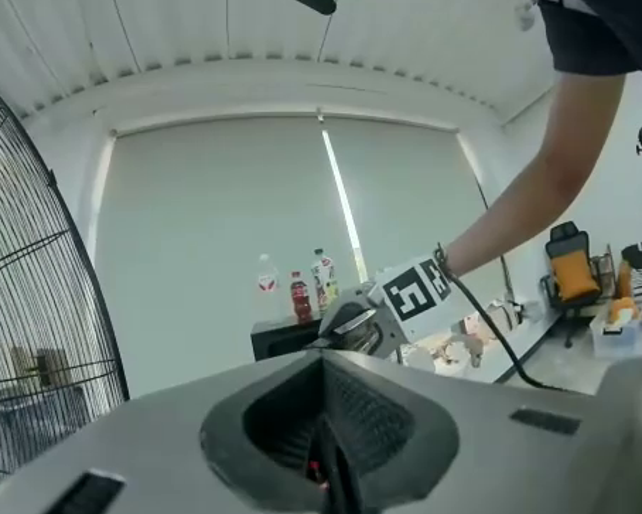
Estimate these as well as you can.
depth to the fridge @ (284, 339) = 54 centimetres
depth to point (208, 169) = 132 centimetres
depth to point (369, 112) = 182 centimetres
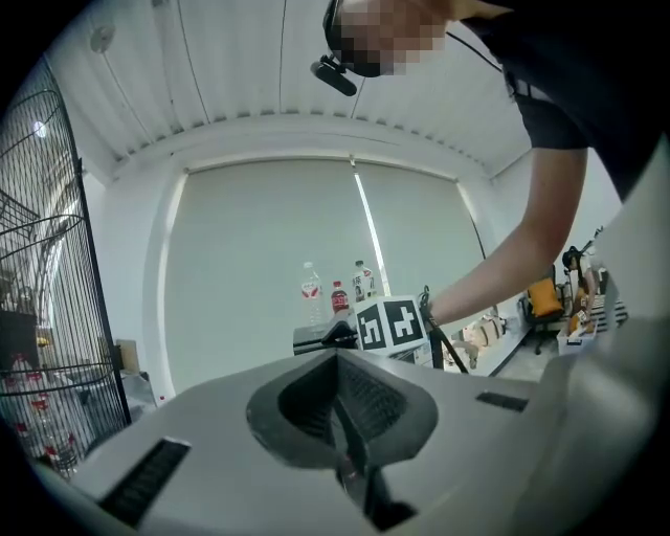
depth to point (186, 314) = 92 centimetres
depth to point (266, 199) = 124 centimetres
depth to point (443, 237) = 151 centimetres
